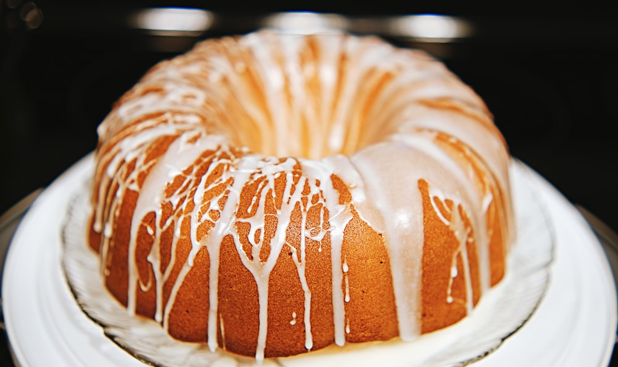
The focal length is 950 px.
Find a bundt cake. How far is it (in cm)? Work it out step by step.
Pixel: (301, 194)
Edge pixels: (91, 197), (508, 191)
Span in pixels = √((508 - 91)² + (197 - 191)²) = 417 px
Actual span ≈ 24.5 cm
Depth = focal length · actual span / span in pixels = 950 · 24.5 / 417 = 55.8 cm
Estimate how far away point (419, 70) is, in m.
0.658
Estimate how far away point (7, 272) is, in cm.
60.0
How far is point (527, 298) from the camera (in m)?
0.567
